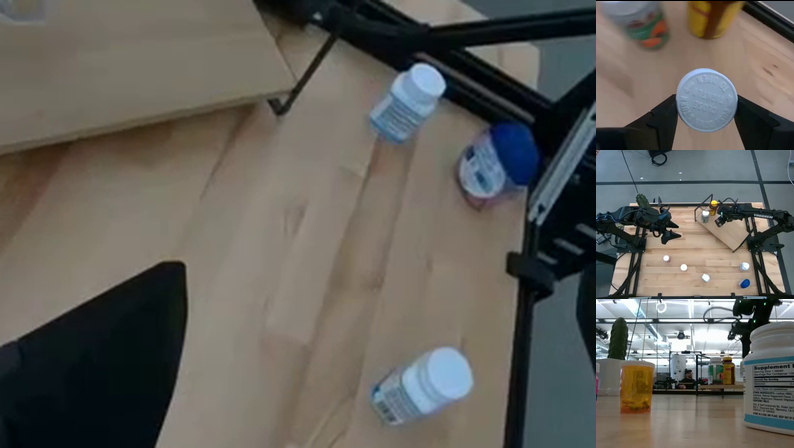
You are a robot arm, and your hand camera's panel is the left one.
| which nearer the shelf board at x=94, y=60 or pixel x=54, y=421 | pixel x=54, y=421 |
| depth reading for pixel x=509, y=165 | 633 millimetres |
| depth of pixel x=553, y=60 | 2424 millimetres |
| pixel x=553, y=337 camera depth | 1799 millimetres |
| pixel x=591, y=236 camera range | 860 millimetres |
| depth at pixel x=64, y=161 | 534 millimetres |
